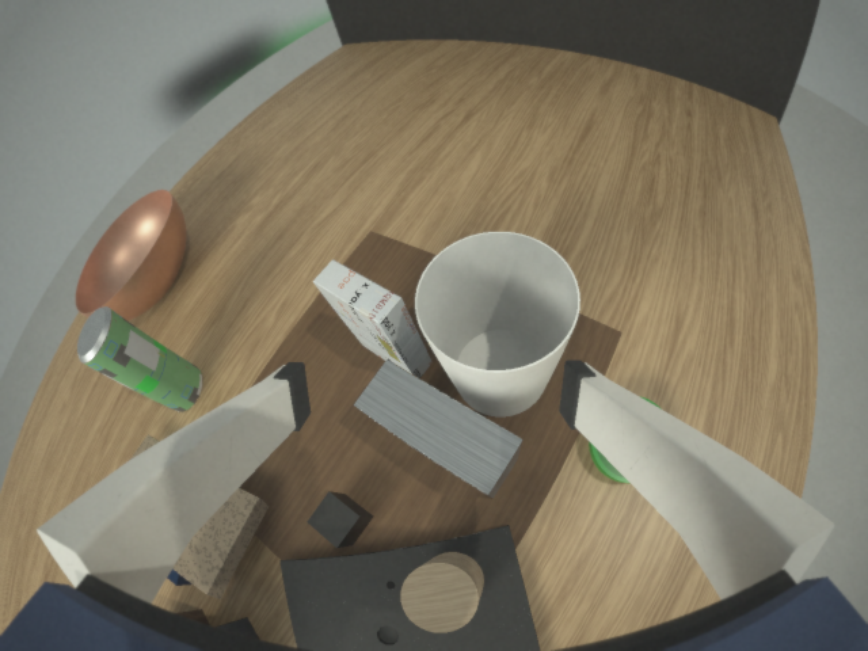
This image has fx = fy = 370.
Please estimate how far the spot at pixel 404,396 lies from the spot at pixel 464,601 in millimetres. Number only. 120
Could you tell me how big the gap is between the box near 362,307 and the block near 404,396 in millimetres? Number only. 13
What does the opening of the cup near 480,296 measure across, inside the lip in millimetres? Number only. 83
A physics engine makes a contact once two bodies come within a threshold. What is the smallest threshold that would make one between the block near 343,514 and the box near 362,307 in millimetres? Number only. 105
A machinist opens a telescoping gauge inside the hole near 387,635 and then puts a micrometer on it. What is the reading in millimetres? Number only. 16
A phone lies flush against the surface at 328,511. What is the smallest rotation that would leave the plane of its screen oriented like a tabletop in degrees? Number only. 0
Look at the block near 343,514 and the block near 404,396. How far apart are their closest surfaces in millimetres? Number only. 60
